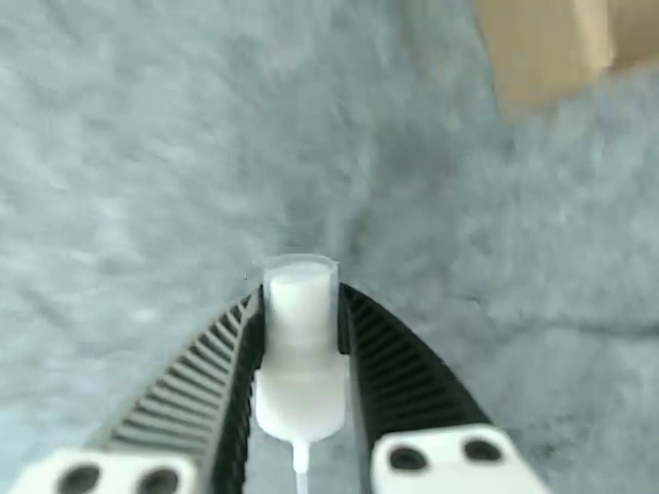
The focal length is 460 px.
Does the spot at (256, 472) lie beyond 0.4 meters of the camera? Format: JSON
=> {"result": false}
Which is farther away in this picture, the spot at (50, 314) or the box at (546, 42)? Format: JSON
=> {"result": "spot at (50, 314)"}
